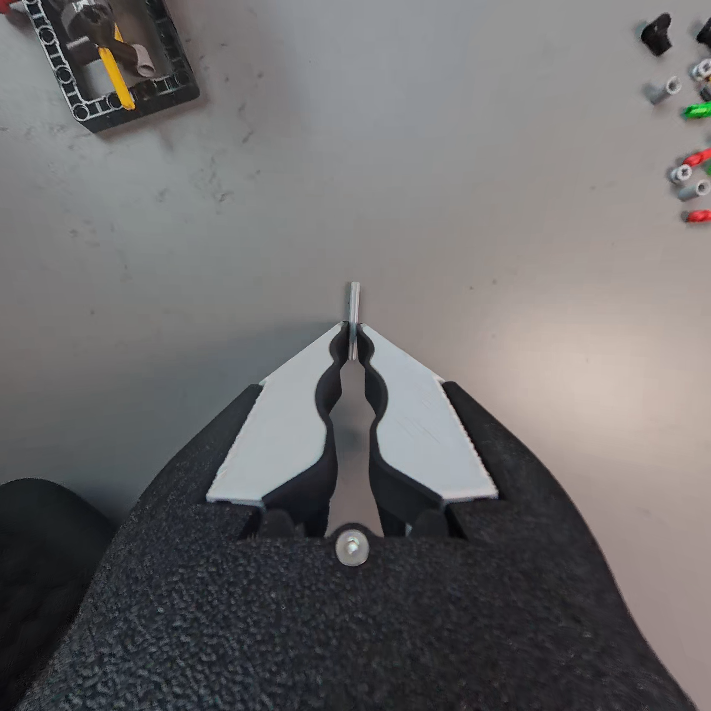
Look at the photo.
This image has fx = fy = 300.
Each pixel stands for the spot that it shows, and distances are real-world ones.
Query: how far is it the spot at pixel (x=240, y=176) to the spot at pixel (x=446, y=244)
Result: I get 108 millimetres.
Query: Is the spot at pixel (x=446, y=244) less than 200 millimetres away from where the picture was taken? (yes/no)
Result: Yes.
Query: Guess how far the spot at pixel (x=607, y=447) is from the lens.
Result: Depth: 167 millimetres.
Query: So how far away from us is the spot at pixel (x=272, y=10) in this picture?
Result: About 142 millimetres from the camera.
